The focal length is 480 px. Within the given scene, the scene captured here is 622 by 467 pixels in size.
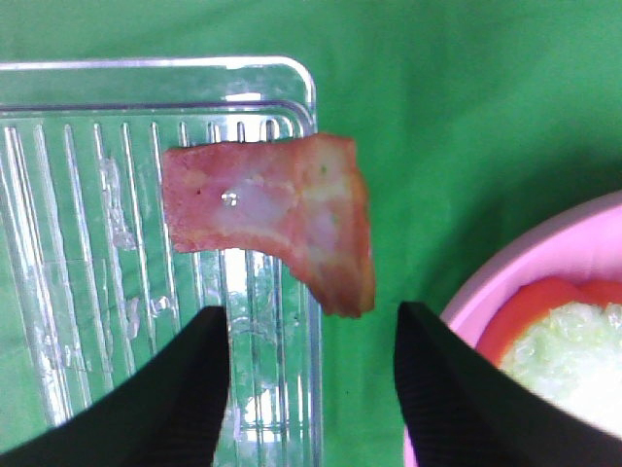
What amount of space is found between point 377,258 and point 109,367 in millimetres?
127

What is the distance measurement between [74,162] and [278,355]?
0.377ft

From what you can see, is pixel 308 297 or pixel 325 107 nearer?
pixel 325 107

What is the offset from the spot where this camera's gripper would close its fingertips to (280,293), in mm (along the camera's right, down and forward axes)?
(-12, 2, 81)

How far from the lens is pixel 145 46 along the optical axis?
17.6 cm

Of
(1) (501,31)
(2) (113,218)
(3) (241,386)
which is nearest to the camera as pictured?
(1) (501,31)

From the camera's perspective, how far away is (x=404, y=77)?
0.582 feet

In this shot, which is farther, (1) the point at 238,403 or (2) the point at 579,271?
(1) the point at 238,403

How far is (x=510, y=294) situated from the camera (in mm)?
191

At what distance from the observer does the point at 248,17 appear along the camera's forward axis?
173 mm

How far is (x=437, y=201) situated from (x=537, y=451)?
13.5cm

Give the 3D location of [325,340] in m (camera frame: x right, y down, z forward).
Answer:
(0.007, 0.055, 0.208)

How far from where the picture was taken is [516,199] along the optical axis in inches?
7.44

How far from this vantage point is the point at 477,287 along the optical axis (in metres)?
0.169

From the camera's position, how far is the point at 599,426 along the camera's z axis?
18.9cm

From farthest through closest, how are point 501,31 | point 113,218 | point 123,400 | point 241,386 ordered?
1. point 241,386
2. point 113,218
3. point 501,31
4. point 123,400

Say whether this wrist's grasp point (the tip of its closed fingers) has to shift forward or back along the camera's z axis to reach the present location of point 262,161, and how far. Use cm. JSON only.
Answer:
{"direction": "forward", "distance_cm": 6.0}

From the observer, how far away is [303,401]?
0.216m

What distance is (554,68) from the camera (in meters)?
0.177

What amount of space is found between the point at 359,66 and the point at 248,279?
9.6cm

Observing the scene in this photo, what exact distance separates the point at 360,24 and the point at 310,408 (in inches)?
6.40

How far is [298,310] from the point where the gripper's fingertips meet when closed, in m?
0.083

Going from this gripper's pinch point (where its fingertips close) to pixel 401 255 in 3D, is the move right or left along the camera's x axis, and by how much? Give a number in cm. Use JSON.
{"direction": "right", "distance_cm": 3.8}

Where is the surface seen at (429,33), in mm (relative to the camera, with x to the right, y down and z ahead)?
(43, -64, 173)

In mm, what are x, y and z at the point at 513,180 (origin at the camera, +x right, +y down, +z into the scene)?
(79, -12, 187)
